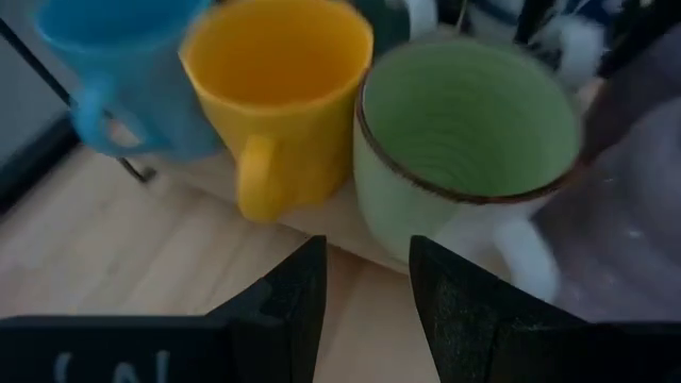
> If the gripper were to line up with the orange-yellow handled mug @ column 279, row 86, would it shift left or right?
left
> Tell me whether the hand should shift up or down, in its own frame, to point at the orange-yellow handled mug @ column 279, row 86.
Up
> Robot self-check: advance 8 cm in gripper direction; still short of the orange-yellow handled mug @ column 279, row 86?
Yes
